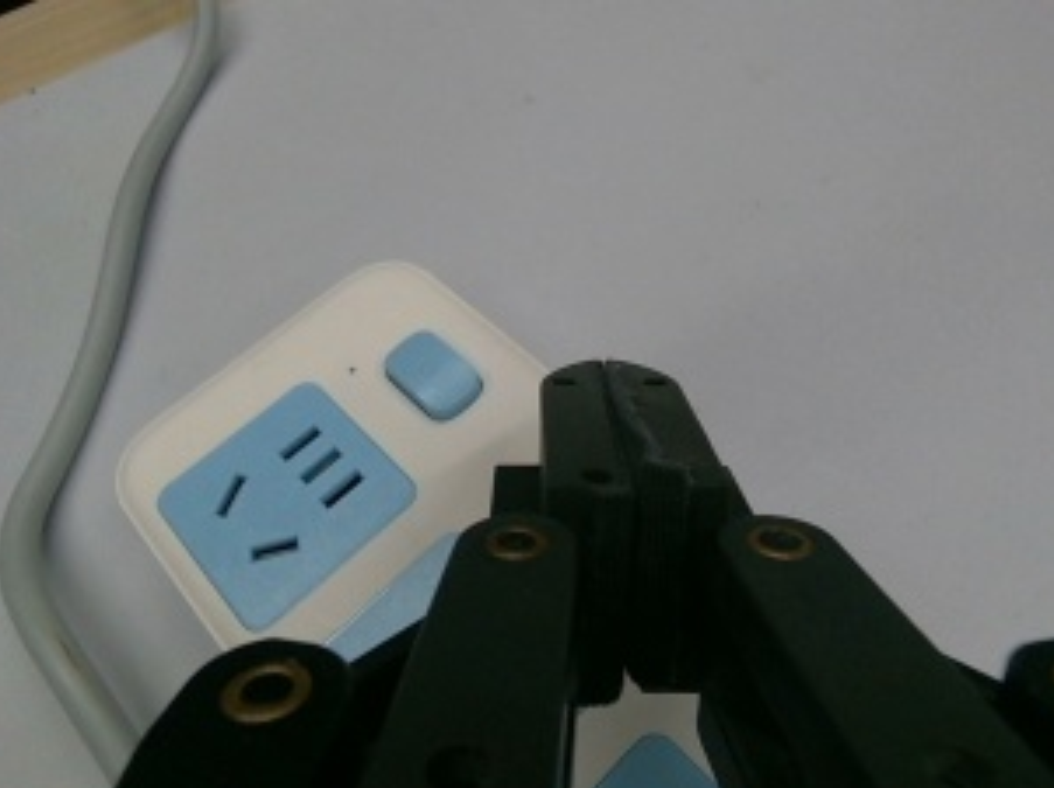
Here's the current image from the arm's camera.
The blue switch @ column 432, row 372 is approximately 1.2 cm in width.
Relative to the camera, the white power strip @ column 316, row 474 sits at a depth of 12.9 cm.
